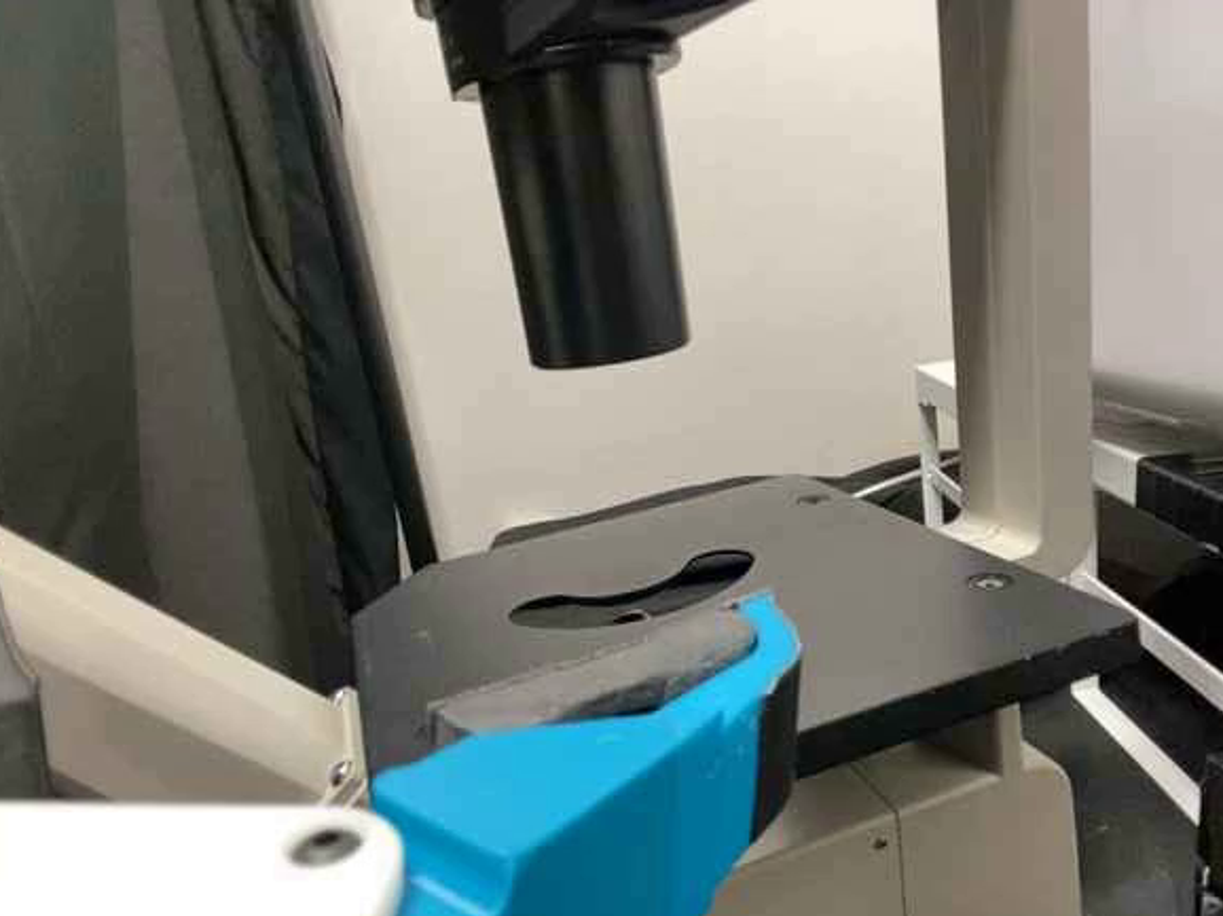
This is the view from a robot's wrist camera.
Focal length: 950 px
What is the longest dimension of the dark cylinder? Approximately 7.0 cm.
need width of the dark cylinder Approximately 4.1 cm.
